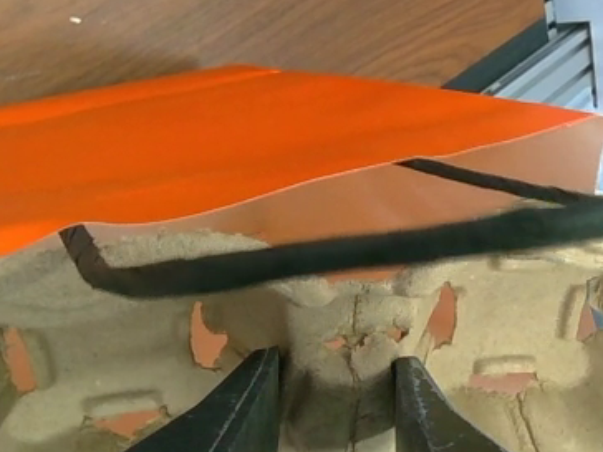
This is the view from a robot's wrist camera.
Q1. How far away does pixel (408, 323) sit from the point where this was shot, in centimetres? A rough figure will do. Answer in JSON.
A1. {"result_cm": 14}

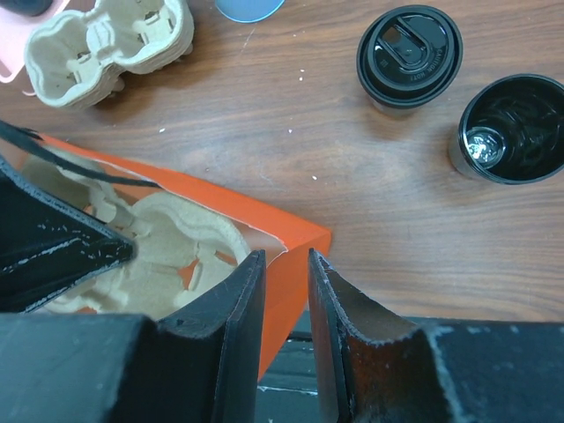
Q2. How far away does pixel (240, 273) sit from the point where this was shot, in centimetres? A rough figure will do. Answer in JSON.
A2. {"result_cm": 12}

